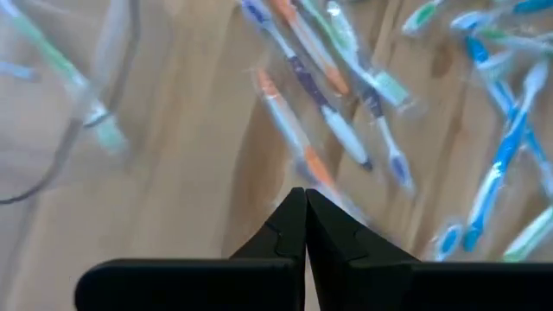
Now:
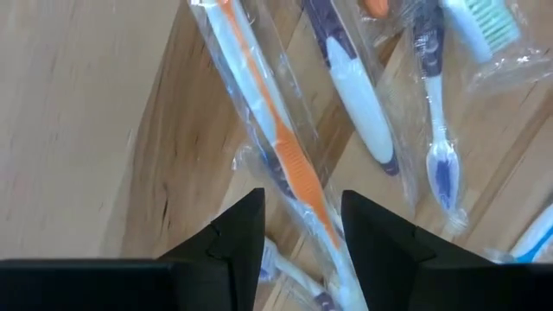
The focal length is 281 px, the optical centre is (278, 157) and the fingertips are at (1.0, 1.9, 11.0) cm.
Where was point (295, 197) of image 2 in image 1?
[321, 183]
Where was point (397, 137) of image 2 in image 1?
[367, 150]
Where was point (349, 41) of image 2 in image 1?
[332, 106]
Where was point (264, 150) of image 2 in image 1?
[300, 160]
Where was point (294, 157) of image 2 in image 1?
[315, 162]
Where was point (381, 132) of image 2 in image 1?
[357, 148]
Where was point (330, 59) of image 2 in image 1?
[324, 114]
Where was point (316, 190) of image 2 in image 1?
[331, 181]
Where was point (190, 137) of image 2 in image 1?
[262, 159]
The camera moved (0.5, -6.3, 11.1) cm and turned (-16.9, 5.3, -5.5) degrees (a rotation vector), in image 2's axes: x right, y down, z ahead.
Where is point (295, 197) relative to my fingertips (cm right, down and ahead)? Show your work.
Same point in image 1: (321, 183)
Lens distortion: small
Corrected for the turn = (321, 183) rotated by (16.9, -5.3, 5.5) degrees = (296, 102)
Disparity in y = 102 - 197 = -95 px
Pixels from centre = 102 - 157 = -55 px
Depth = (focal length * move down - pixels from centre * move ahead) / disparity = (281 * (-6.3) - (-55) * 11.1) / (-95) = (-1770.3 - (-610.5)) / (-95) = -1159.8 / (-95) = 12.2 cm
Right of the camera = (x - centre x) * depth / focal length = (295 - 278) * 12.2 / 281 = 0.7 cm
Down from the camera = (y - centre y) * depth / focal length = (197 - 157) * 12.2 / 281 = 1.7 cm
Offset = (right, down, depth) - fingertips = (0.7, 1.7, 12.2) - (1.0, 1.9, 11.0) = (-0.3, -0.2, 1.2) cm
If I closed now, would that point be between the fingertips? maybe
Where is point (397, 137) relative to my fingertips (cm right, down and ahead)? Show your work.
Same point in image 1: (367, 150)
Lens distortion: small
Corrected for the turn = (367, 150) rotated by (16.9, -5.3, 5.5) degrees = (347, 73)
Disparity in y = 73 - 137 = -64 px
Pixels from centre = 73 - 157 = -84 px
Depth = (focal length * move down - pixels from centre * move ahead) / disparity = (281 * (-6.3) - (-84) * 11.1) / (-64) = (-1770.3 - (-932.4)) / (-64) = -837.9 / (-64) = 13.1 cm
Right of the camera = (x - centre x) * depth / focal length = (397 - 278) * 13.1 / 281 = 5.5 cm
Down from the camera = (y - centre y) * depth / focal length = (137 - 157) * 13.1 / 281 = -0.9 cm
Offset = (right, down, depth) - fingertips = (5.5, -0.9, 13.1) - (1.0, 1.9, 11.0) = (4.5, -2.8, 2.1) cm
If I closed now, would that point be between the fingertips? no
